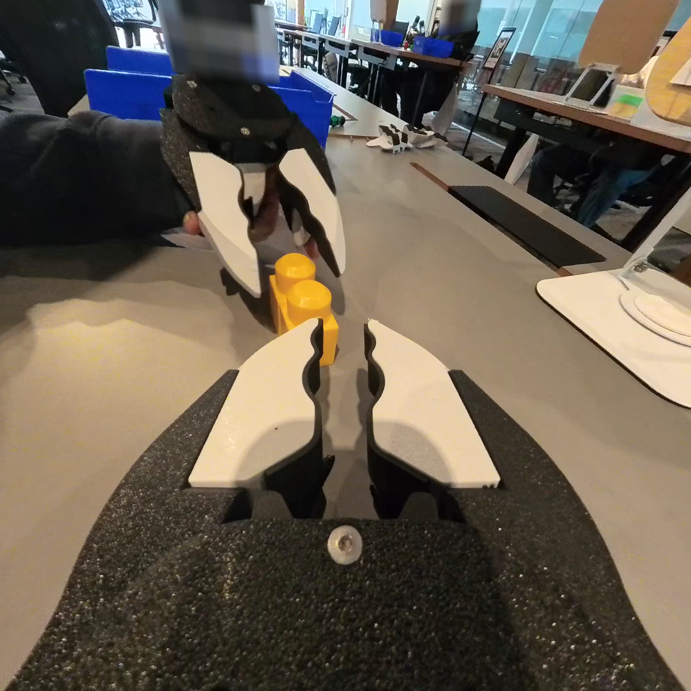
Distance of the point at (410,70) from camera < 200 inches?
yep
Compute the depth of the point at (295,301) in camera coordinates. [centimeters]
16.9 centimeters
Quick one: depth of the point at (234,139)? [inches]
7.1 inches
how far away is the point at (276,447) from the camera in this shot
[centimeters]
6.9 centimeters
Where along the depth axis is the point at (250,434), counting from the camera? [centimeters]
7.2 centimeters
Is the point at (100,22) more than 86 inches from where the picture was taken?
nope
